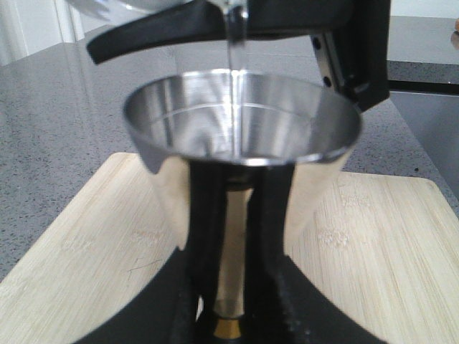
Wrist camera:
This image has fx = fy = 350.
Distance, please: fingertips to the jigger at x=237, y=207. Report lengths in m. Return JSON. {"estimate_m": 0.060}
